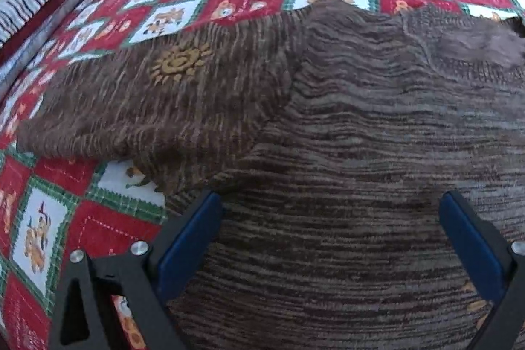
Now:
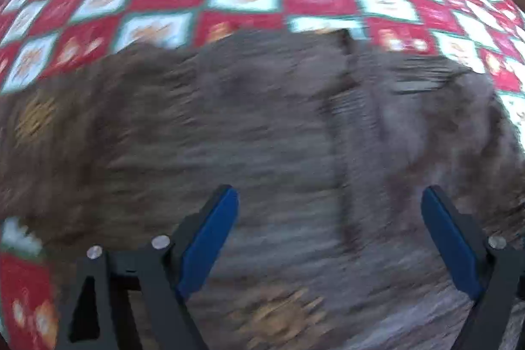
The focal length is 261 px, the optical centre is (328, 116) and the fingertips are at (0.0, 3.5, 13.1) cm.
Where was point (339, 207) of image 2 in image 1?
out of view
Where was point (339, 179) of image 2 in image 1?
out of view
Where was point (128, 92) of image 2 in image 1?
[326, 38]
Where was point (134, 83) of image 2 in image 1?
[332, 31]
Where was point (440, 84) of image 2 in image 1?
out of view
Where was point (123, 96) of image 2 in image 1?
[320, 41]
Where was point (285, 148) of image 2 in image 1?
[502, 107]
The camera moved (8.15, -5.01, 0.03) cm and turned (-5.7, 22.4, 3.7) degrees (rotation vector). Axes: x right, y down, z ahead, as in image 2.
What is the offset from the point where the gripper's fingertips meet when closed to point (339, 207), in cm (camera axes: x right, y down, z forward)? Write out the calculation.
Same point in image 1: out of view, so can't triangulate
Depth by eye: about 16.3 cm
Right of the camera: about 0.7 cm
Down from the camera: about 5.9 cm
From the fingertips = (right, down, depth) - fingertips = (0.7, 5.9, 16.3) - (0.0, 3.5, 13.1) = (0.7, 2.4, 3.2) cm
Between the fingers? no
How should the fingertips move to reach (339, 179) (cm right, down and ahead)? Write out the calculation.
Same point in image 1: out of view, so can't triangulate
Depth by eye: about 17.4 cm
Right of the camera = (x - centre x) * depth / focal length = (339 - 328) * 17.4 / 261 = 0.7 cm
Down from the camera = (y - centre y) * depth / focal length = (179 - 116) * 17.4 / 261 = 4.2 cm
From the fingertips = (right, down, depth) - fingertips = (0.7, 4.2, 17.4) - (0.0, 3.5, 13.1) = (0.7, 0.7, 4.3) cm
Between the fingers? no
